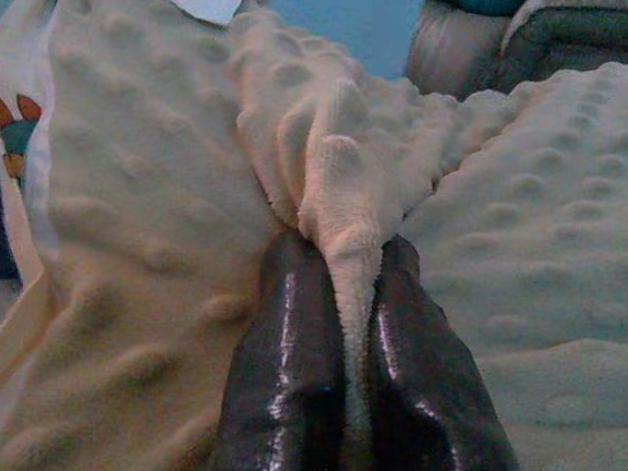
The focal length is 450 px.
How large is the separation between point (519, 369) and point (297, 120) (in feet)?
0.241

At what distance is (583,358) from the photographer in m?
0.091

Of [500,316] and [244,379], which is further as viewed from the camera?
[500,316]

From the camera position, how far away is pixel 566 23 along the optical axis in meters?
0.623

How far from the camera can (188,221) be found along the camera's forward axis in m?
0.098

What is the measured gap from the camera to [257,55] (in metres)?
0.133

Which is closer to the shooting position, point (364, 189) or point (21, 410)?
point (21, 410)

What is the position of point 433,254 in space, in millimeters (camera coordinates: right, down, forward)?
(30, 5, 112)

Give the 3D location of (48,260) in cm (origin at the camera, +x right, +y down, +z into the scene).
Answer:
(-5.1, 0.5, 8.4)

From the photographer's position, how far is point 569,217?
0.405ft

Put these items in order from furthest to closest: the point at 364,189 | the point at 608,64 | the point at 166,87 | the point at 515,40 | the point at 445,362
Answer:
the point at 515,40
the point at 608,64
the point at 166,87
the point at 364,189
the point at 445,362

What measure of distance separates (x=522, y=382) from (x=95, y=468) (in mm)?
78

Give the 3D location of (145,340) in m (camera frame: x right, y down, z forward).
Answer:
(-0.031, 0.019, 0.081)

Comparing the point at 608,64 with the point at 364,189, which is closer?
the point at 364,189

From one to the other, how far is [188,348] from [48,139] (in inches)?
2.21

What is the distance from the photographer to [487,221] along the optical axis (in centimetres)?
12.1

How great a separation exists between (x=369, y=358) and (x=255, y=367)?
1.7cm

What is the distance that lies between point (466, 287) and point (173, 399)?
2.67 inches

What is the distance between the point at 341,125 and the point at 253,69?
4.1 cm

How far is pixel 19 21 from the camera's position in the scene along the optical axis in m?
0.124

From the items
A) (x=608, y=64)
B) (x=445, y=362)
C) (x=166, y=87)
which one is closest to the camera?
(x=445, y=362)

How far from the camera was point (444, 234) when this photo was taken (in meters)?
0.117

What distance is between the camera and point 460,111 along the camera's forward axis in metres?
0.176
